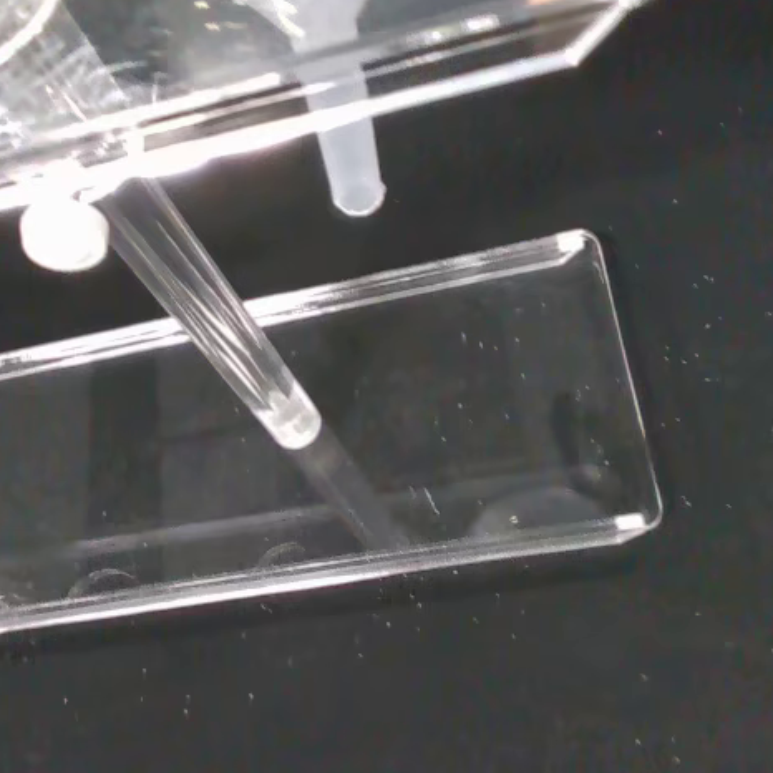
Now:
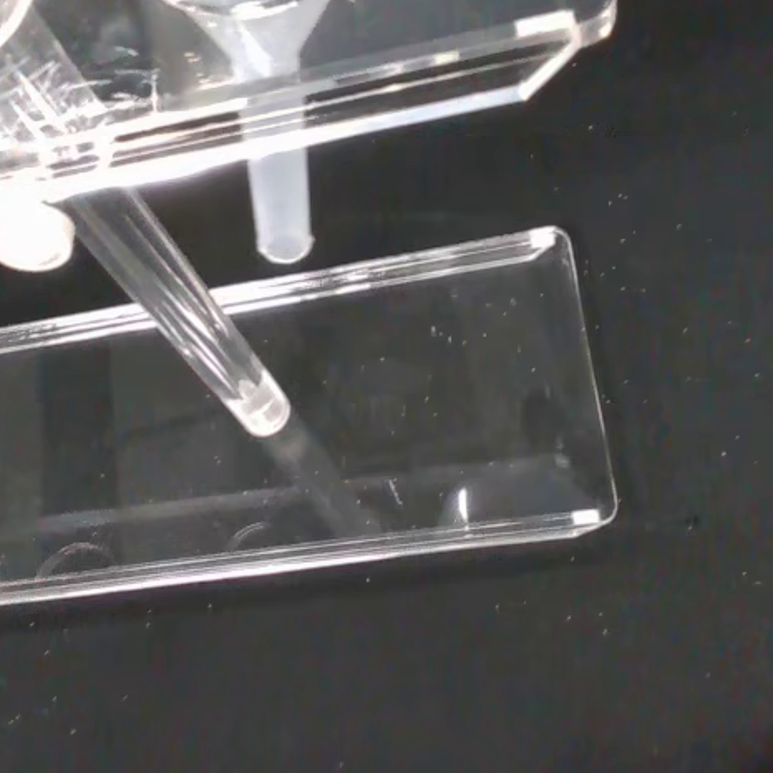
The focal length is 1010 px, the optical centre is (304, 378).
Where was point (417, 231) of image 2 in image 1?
[444, 238]
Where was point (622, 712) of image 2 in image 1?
out of view
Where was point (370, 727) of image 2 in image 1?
out of view
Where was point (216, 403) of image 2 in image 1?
[248, 416]
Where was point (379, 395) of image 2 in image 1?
[409, 406]
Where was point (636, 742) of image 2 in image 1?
out of view
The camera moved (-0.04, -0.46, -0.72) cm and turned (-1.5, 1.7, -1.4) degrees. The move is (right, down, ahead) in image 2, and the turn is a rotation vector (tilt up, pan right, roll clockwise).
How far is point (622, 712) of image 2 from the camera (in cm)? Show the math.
Same point in image 1: out of view, so can't triangulate
Depth by eye ~ 26.4 cm
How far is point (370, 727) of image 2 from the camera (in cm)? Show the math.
Same point in image 1: out of view, so can't triangulate
Depth by eye ~ 27.9 cm
